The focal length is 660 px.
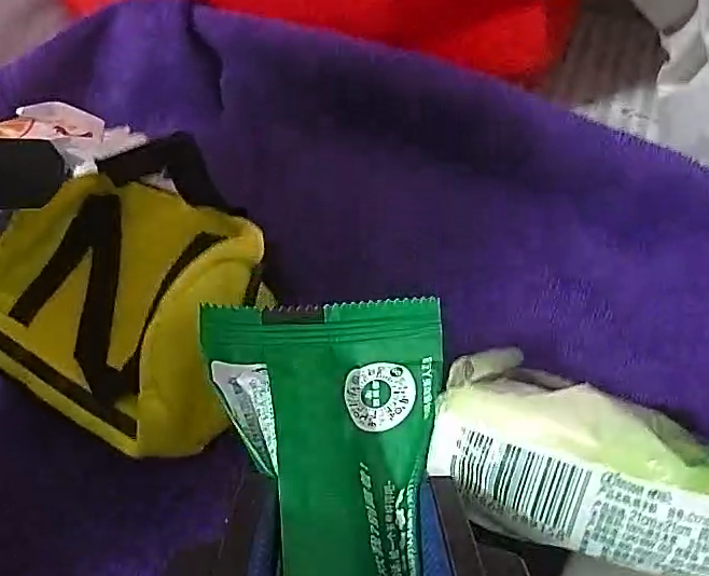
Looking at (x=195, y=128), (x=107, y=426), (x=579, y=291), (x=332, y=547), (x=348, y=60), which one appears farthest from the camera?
(x=195, y=128)

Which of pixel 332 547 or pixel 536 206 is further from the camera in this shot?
pixel 536 206

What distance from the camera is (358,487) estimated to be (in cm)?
11.7

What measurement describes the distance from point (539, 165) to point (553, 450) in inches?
4.30

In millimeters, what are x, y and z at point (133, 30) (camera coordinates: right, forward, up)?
(-90, 248, 107)

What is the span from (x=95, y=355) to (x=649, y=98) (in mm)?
221

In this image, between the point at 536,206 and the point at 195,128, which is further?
the point at 195,128

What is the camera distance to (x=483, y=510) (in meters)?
0.117

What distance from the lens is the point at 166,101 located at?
25.0 centimetres

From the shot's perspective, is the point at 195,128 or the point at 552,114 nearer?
the point at 552,114

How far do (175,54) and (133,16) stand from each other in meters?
0.031

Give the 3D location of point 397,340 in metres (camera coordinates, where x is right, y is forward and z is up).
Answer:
(0.009, 0.136, -0.011)

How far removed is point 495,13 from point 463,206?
0.218ft

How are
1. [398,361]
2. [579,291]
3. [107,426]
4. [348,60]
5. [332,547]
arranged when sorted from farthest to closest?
[348,60] > [579,291] > [107,426] > [398,361] > [332,547]

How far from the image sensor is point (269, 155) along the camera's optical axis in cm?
23.6

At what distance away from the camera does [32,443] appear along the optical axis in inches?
7.29

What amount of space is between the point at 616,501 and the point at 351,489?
0.156ft

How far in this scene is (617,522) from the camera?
0.344ft

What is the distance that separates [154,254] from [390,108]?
0.090 meters

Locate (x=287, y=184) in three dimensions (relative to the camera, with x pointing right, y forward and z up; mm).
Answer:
(-23, 228, 36)

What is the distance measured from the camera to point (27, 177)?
156 millimetres

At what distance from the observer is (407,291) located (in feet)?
0.649

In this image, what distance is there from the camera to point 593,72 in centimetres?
25.1
